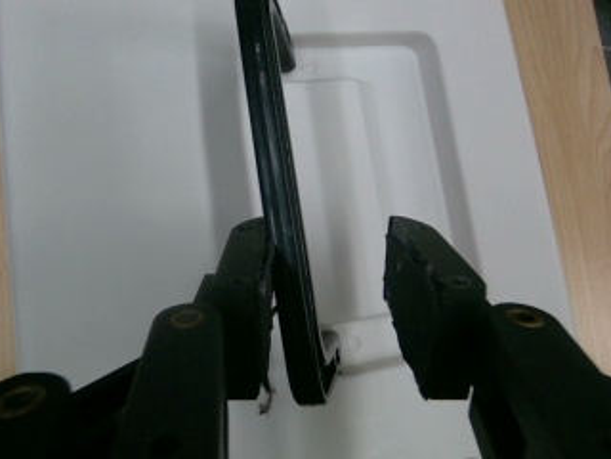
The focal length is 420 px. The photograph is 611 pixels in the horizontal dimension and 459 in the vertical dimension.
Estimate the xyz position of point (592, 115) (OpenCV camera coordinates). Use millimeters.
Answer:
(232, -92, 338)

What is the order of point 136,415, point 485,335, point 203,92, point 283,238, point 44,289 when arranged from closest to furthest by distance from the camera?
point 136,415
point 485,335
point 283,238
point 44,289
point 203,92

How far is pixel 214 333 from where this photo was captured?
6.4cm

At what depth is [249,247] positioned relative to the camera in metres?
0.086

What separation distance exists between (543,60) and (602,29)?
1158 mm

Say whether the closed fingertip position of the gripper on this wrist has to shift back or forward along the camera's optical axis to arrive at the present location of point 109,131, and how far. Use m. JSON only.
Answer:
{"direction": "forward", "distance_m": 0.027}

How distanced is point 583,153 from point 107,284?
35.5cm

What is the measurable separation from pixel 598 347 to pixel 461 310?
312mm

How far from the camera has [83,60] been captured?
141 mm

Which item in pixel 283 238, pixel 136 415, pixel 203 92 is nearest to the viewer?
pixel 136 415

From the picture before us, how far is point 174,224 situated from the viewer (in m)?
0.134

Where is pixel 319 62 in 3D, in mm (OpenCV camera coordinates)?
(5, -64, 158)

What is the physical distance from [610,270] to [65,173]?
0.367 meters

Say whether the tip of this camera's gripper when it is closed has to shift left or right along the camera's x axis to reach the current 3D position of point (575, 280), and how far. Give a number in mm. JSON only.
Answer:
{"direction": "right", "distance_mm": 196}

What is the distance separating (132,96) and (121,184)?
0.104 ft

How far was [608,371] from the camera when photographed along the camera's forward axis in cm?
30.8

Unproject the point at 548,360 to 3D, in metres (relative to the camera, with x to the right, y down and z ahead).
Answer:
(0.035, 0.019, 0.060)

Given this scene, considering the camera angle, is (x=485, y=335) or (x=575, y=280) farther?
(x=575, y=280)

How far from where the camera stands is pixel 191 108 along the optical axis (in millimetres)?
146

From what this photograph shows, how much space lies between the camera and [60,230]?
0.430 feet

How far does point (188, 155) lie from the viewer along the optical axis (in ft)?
0.470

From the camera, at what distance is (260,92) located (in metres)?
0.093

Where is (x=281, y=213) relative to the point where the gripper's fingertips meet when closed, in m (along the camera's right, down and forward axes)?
(-0.012, -0.010, -0.020)

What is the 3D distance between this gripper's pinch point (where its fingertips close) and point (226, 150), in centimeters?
5.9

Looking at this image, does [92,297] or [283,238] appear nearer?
[283,238]

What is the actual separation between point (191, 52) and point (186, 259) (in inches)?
3.01

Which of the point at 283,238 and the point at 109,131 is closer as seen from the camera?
the point at 283,238
